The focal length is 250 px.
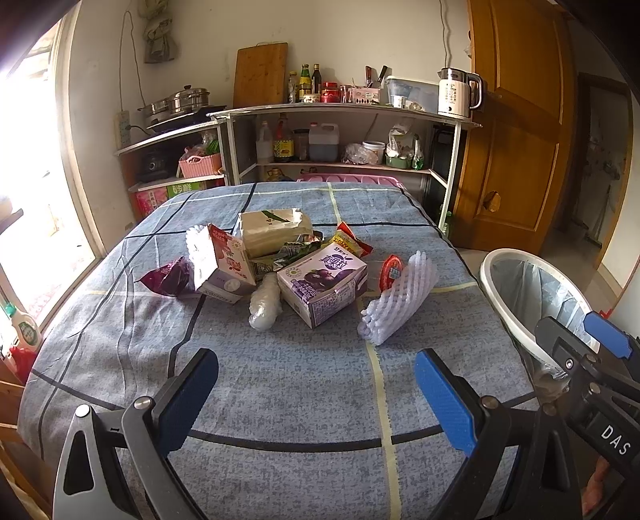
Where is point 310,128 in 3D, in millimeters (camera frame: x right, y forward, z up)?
(-35, 1125, 804)

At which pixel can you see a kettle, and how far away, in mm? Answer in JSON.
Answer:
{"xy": [456, 92], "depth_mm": 652}

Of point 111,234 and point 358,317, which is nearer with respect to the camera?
point 358,317

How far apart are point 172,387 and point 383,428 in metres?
0.137

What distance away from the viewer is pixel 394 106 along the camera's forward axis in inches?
32.23

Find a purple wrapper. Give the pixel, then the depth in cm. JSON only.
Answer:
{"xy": [168, 275], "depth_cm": 22.3}

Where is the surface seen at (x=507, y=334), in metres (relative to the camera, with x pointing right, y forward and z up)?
(0.205, 0.202, -0.058)

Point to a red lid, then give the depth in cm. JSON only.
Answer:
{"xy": [391, 271], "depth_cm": 23.5}

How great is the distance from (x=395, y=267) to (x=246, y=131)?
124.0cm

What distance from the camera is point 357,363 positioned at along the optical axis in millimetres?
186

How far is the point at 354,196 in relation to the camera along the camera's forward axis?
0.471 meters

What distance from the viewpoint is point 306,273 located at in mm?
226

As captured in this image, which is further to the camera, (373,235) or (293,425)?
(373,235)

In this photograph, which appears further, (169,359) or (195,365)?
(169,359)

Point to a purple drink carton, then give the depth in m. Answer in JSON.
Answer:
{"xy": [322, 287], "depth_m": 0.213}

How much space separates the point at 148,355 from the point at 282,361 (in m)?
0.124

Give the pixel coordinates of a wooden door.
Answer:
(516, 132)

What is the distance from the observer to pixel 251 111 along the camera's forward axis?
831 millimetres

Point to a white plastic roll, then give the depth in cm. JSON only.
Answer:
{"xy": [264, 301], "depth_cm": 21.2}

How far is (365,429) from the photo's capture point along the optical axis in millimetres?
144

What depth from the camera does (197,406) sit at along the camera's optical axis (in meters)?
0.080

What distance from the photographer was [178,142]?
102.4 centimetres

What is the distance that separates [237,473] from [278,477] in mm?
27
